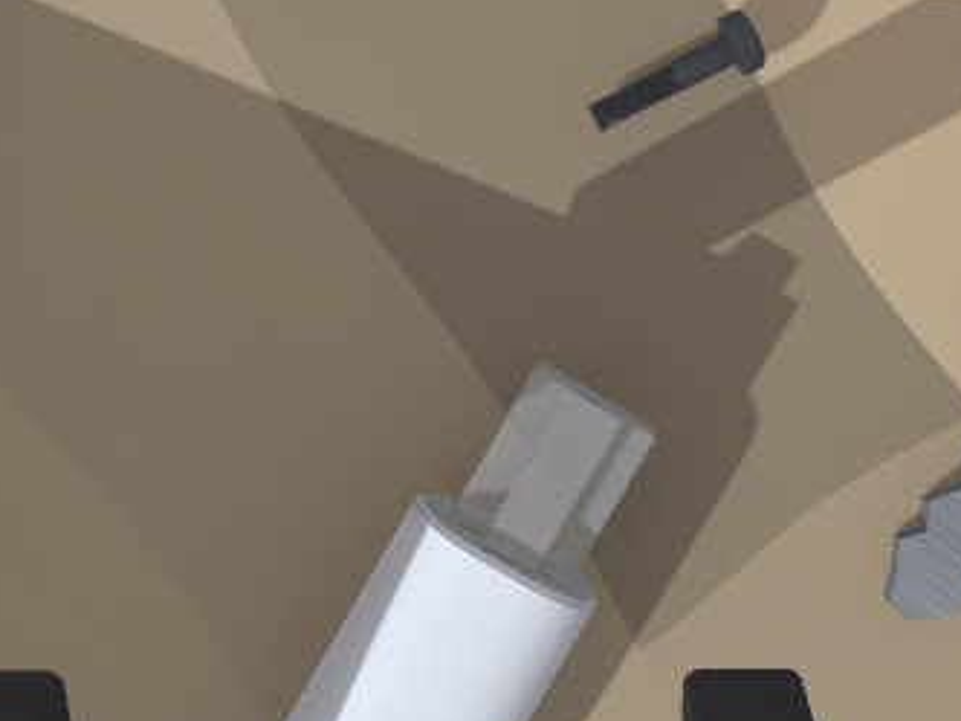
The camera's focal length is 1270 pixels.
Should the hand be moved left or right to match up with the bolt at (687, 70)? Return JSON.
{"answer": "right"}
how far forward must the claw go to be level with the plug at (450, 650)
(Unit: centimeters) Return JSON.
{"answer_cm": 1.5}
